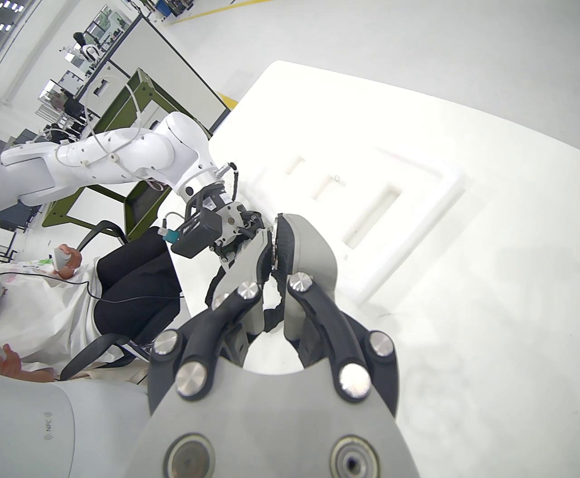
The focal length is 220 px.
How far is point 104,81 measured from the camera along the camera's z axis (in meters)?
1.329

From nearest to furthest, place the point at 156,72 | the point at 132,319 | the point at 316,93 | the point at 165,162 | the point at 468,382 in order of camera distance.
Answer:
the point at 468,382 < the point at 165,162 < the point at 316,93 < the point at 132,319 < the point at 156,72

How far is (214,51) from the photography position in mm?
2812

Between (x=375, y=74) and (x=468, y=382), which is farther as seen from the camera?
(x=375, y=74)

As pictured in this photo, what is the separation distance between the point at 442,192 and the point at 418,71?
124.9 centimetres

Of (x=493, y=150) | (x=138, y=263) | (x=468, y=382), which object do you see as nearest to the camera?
(x=468, y=382)

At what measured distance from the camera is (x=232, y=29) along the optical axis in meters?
2.742

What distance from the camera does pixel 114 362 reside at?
2.452 ft

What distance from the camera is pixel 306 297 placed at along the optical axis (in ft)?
0.258

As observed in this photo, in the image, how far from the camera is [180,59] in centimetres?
156.2

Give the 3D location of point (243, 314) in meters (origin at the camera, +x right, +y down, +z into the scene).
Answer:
(-0.013, 0.030, 0.078)

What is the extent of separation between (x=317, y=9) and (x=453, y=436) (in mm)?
2738

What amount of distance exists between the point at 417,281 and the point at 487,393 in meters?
0.129

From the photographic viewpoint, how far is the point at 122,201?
1.267 meters

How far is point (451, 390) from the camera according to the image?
21.1cm

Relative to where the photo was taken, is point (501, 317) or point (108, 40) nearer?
point (501, 317)

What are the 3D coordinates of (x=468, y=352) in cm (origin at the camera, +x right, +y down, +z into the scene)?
(20.3, 12.8, 21.3)

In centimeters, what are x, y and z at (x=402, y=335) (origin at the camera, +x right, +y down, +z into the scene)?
(14.9, 12.4, 25.3)

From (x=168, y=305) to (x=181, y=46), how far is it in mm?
4800

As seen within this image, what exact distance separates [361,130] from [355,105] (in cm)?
7.1

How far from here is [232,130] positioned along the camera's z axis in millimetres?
609

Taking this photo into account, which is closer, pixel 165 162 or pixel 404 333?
pixel 404 333

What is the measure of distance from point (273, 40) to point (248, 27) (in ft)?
2.649
